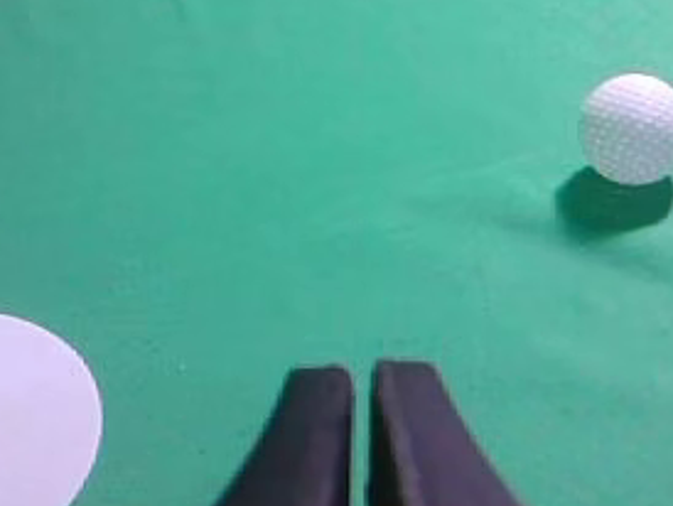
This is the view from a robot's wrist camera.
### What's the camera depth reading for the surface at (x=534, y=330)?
397 millimeters.

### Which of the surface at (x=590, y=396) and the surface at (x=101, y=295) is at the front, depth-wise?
The surface at (x=590, y=396).

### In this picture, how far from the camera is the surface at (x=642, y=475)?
349 millimeters.

